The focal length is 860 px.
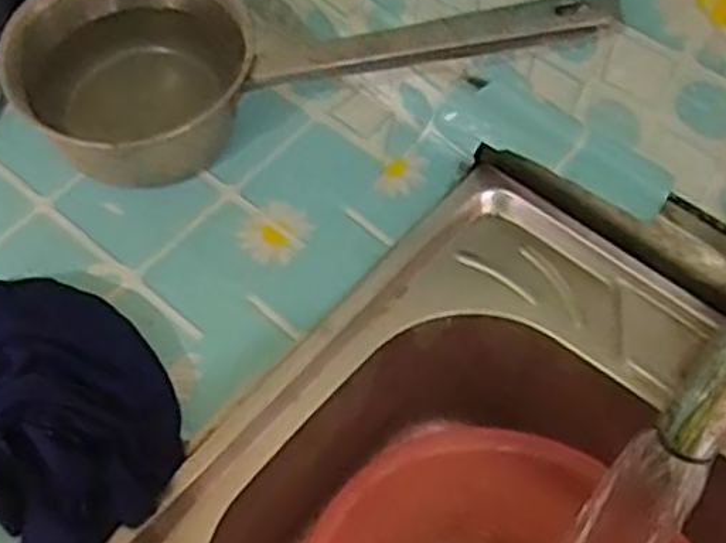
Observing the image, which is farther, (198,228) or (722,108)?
(198,228)

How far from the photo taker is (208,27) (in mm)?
654

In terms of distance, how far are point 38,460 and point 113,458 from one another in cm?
4.4

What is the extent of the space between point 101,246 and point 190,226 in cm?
6.6

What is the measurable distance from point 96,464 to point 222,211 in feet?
0.708

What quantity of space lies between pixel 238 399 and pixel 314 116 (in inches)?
10.02

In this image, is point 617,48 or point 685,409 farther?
point 617,48

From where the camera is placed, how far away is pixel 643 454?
0.342 m

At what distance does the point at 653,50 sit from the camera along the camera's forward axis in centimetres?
52.0

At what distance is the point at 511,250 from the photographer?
62.3cm

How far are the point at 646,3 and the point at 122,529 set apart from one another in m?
0.430

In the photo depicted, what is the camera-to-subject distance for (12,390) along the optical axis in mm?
515

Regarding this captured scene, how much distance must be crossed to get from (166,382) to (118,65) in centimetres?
26.5

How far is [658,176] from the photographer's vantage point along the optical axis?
0.584 metres

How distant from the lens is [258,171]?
0.676 m

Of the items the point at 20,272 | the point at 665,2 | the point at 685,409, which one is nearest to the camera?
the point at 685,409

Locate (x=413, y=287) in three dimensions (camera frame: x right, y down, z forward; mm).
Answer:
(36, 11, 608)

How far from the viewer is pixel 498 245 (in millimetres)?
624

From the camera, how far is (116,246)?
0.616 m

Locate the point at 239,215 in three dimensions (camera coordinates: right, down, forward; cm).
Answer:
(-9.1, -4.1, 63.4)

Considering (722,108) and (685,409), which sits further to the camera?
(722,108)

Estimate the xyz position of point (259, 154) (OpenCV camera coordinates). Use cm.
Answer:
(-8.2, -9.2, 67.8)

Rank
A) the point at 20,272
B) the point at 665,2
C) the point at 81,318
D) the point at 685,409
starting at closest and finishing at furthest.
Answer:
1. the point at 685,409
2. the point at 665,2
3. the point at 81,318
4. the point at 20,272
